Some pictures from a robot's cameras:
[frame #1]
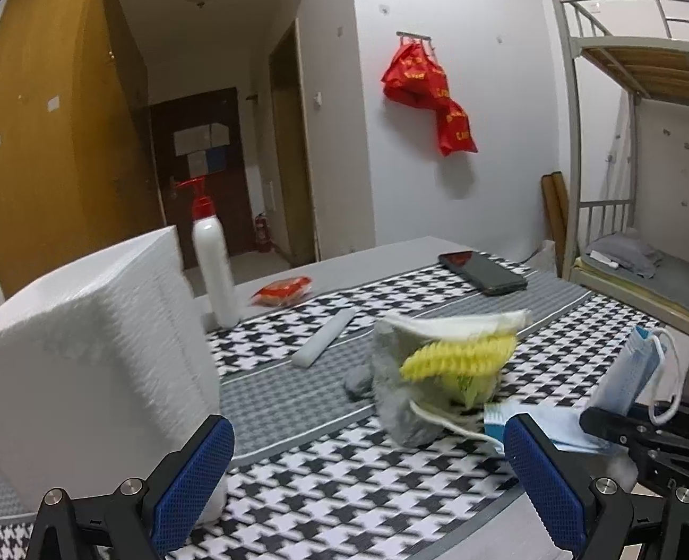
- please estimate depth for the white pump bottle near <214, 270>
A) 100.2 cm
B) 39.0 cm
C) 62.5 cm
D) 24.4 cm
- B
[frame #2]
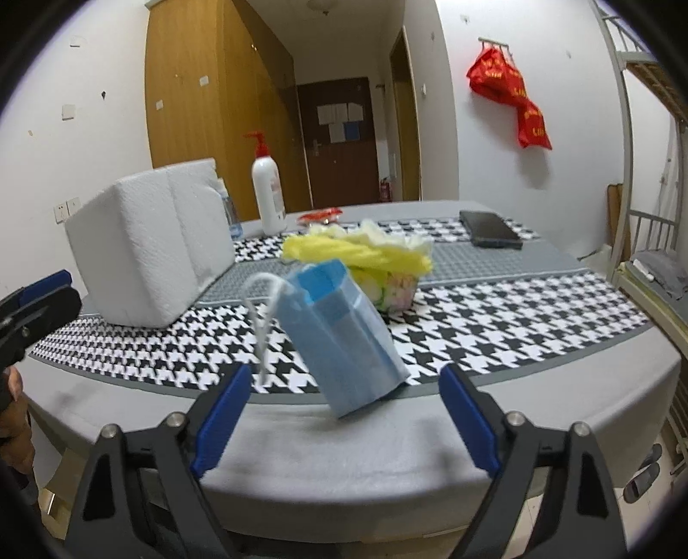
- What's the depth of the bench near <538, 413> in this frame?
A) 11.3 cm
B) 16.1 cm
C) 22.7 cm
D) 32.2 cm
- A
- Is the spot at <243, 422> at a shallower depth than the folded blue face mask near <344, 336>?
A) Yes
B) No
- B
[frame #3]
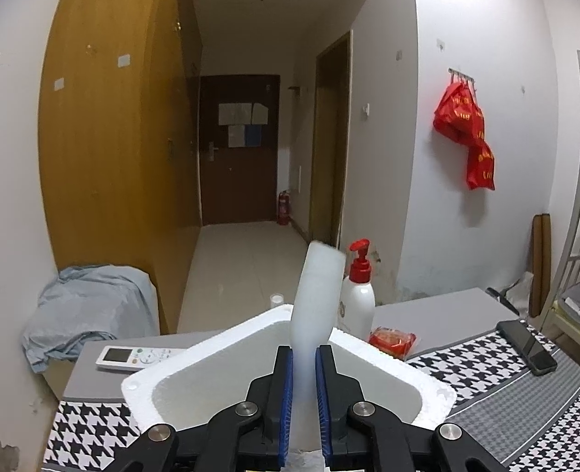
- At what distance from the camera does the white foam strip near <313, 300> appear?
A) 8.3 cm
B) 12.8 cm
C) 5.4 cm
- B
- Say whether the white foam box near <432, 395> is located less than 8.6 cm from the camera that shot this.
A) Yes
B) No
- B
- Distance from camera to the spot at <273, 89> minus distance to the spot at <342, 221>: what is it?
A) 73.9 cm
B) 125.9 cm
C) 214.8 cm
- B
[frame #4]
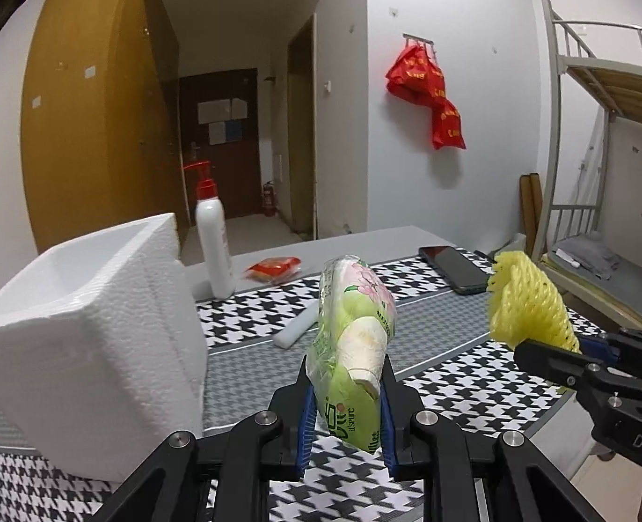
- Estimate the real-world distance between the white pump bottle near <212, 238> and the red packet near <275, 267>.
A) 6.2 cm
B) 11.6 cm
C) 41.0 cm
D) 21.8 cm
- B
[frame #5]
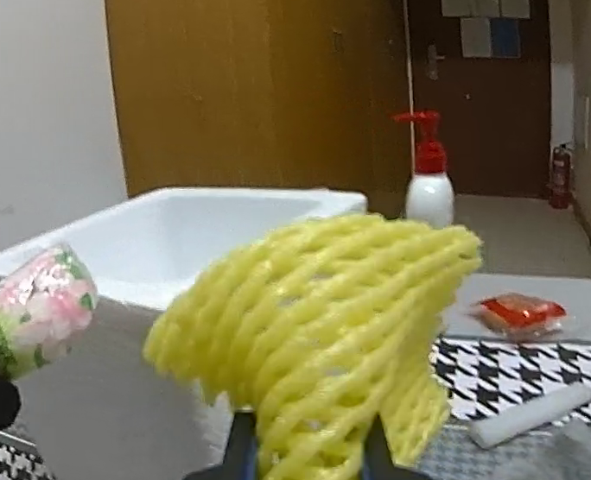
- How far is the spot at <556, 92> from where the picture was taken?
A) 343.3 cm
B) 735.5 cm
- A
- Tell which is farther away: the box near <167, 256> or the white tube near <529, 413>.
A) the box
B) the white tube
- A
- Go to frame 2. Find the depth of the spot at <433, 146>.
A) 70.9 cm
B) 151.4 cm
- B
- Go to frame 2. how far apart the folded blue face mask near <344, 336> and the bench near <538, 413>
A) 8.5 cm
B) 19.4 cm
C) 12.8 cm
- C
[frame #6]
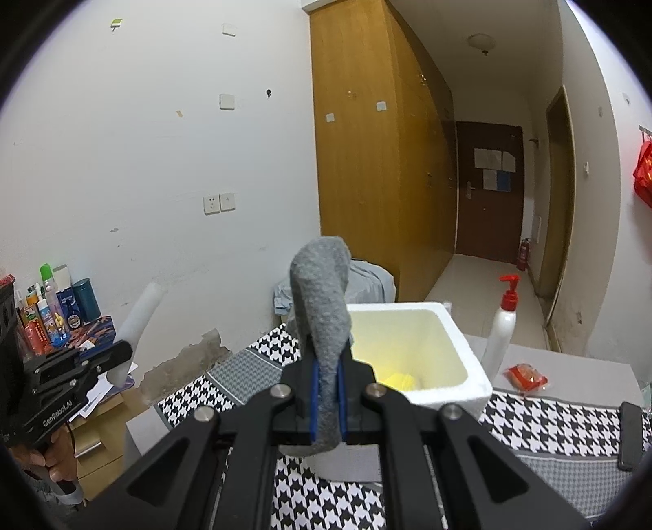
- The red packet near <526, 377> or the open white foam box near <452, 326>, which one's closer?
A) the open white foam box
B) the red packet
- A
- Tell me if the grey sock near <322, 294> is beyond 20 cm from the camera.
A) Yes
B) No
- B
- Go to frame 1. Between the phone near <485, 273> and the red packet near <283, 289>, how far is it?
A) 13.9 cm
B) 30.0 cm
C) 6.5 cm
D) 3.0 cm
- B
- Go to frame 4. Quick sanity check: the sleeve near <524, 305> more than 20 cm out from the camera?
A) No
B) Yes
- A
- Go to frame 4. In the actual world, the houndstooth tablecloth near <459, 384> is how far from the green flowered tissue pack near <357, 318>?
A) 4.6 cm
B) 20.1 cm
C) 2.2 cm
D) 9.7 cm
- B
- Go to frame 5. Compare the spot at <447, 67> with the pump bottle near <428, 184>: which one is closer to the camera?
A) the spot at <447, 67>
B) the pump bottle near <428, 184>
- B
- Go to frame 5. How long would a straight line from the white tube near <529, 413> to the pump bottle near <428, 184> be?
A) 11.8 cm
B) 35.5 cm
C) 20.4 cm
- C
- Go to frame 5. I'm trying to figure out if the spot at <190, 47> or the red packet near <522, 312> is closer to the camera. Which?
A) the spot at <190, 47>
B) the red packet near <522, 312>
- B
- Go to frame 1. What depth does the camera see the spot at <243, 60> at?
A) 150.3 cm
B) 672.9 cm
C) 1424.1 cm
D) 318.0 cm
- D
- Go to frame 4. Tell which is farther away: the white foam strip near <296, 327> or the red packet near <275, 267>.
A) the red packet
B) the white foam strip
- A
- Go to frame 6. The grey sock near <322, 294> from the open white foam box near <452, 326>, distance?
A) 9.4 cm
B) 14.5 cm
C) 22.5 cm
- C
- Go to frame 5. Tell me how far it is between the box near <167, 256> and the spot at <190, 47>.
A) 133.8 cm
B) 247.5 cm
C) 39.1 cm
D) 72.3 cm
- A
